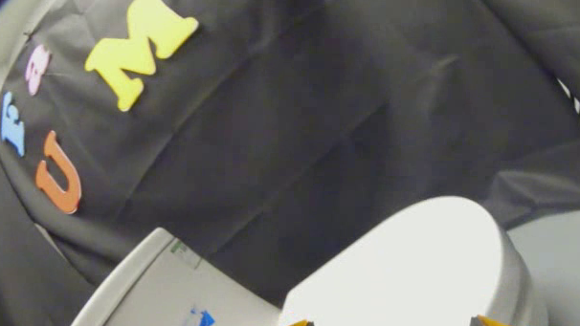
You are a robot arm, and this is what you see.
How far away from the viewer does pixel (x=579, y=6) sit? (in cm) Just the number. 27
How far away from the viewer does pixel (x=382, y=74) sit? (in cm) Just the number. 86
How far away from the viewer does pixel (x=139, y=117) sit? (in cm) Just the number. 97
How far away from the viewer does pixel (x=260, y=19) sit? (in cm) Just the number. 84
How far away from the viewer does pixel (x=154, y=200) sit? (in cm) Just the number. 107
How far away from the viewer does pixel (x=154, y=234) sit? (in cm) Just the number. 59
